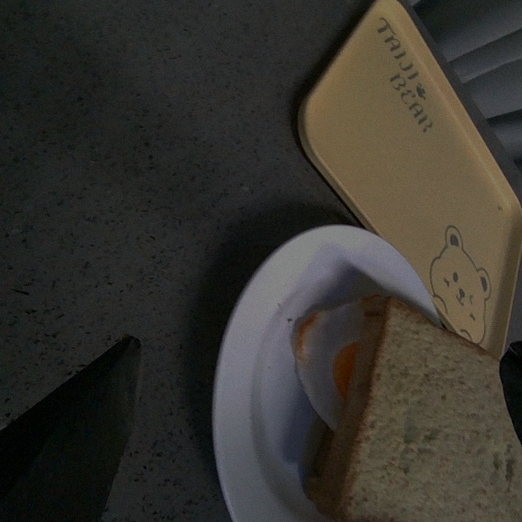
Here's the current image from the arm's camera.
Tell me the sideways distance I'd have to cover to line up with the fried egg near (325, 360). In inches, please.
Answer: 0.7 in to the right
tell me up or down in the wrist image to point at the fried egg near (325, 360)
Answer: down
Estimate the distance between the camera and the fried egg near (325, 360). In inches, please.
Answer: 10.1 in
